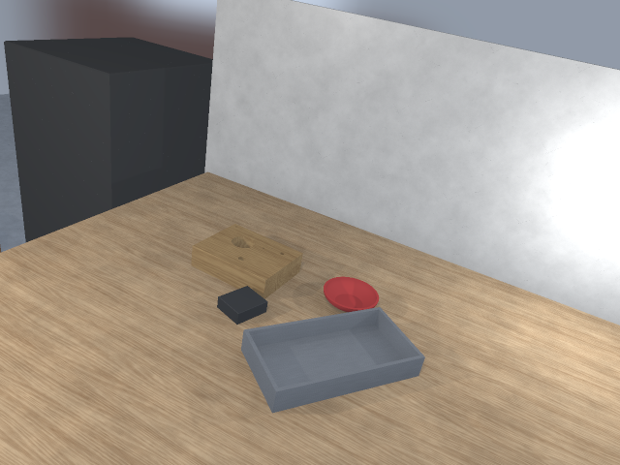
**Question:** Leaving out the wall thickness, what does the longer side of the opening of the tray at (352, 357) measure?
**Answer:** 27.6 centimetres

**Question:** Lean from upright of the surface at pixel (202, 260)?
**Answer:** 0°

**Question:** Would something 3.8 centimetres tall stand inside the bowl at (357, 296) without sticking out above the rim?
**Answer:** Nope

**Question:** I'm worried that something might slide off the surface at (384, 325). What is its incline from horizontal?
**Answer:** 89°

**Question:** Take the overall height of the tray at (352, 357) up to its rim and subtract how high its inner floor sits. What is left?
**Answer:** 3.9 centimetres

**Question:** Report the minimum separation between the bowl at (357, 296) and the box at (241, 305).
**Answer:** 12.6 centimetres

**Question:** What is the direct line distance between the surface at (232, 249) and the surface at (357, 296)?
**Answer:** 29.6 centimetres

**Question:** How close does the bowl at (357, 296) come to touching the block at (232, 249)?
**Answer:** 8.4 centimetres

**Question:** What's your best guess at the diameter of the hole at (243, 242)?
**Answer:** 5.4 centimetres

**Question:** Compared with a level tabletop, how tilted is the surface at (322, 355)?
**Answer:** 0°

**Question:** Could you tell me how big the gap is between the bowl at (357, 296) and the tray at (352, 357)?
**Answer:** 1.6 centimetres

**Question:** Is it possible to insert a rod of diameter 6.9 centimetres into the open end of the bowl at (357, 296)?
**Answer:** Yep

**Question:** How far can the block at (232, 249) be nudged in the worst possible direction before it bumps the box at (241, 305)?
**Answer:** 1.0 centimetres

